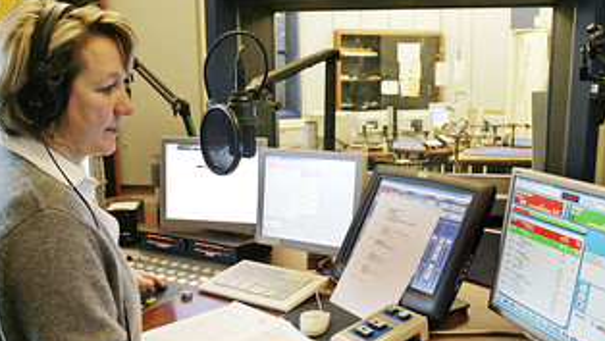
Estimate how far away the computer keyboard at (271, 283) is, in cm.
165.0
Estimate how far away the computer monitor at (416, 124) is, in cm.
579.7
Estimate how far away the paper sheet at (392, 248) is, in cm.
146.5
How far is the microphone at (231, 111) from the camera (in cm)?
155.9
